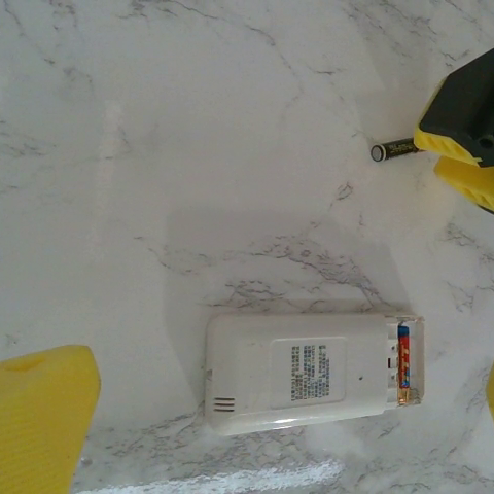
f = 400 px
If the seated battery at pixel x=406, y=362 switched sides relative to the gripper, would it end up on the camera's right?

No.

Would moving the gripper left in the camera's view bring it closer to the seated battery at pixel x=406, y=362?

No.

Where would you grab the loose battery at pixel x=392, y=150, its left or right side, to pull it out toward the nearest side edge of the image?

Right.

